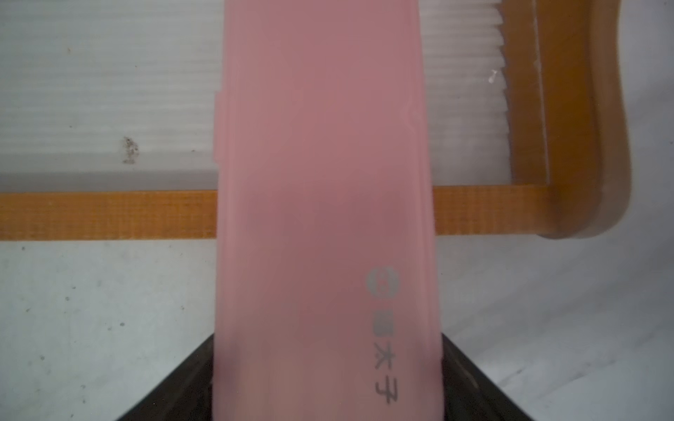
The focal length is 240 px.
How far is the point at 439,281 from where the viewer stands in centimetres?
12.1

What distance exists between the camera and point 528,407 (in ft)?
0.382

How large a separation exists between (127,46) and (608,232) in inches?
10.65

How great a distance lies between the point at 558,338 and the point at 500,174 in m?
0.083

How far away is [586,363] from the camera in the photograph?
119 mm

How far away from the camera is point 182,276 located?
0.121 meters

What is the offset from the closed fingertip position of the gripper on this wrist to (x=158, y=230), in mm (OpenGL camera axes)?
(-74, 43, -6)

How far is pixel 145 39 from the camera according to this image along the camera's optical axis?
0.414ft

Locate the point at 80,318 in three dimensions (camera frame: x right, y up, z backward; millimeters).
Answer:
(-126, -51, -119)

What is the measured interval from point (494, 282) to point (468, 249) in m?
0.020

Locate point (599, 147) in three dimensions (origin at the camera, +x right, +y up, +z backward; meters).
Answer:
(0.102, 0.022, -0.089)

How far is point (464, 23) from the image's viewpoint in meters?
0.127

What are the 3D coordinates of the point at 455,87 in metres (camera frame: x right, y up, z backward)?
(0.066, 0.061, -0.124)

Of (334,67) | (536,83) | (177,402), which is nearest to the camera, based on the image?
(177,402)

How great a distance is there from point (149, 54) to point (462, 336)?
213 mm

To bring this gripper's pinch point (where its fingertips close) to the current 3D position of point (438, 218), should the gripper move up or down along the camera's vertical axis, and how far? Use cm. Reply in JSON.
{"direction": "up", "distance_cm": 4.8}

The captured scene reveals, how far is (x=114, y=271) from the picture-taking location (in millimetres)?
121

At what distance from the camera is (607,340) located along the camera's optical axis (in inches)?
4.71

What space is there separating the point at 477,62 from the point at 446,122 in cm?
3.6

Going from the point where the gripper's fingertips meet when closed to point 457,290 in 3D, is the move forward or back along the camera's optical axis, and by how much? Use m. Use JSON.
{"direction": "forward", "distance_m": 0.026}

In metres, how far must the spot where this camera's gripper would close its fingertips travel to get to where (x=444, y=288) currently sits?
0.065

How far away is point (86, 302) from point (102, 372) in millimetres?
33

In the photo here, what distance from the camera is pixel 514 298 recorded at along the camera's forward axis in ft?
0.396

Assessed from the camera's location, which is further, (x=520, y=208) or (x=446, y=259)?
(x=446, y=259)

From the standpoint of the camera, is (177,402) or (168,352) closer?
(177,402)

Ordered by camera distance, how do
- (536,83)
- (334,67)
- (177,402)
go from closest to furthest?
(177,402)
(334,67)
(536,83)

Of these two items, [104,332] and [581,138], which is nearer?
[581,138]
